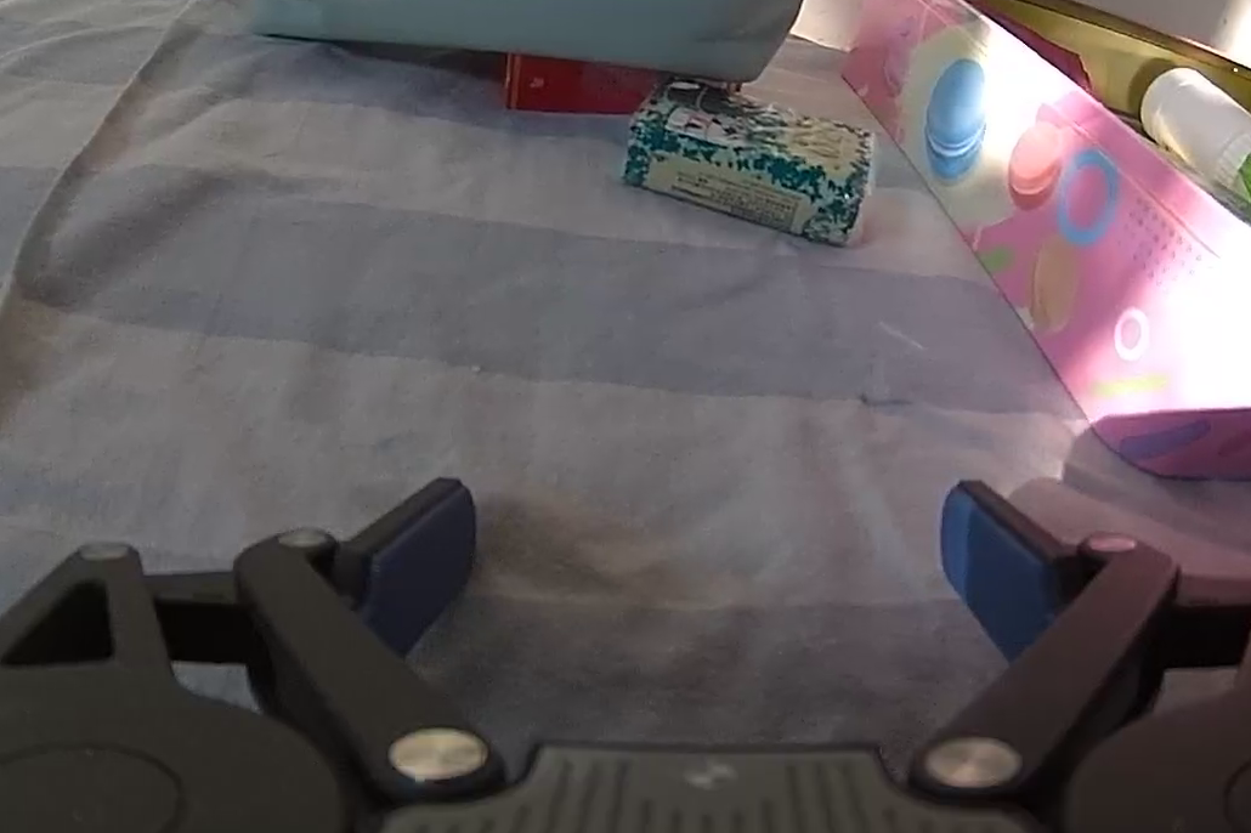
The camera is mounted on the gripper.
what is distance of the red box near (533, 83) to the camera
About 31.2cm
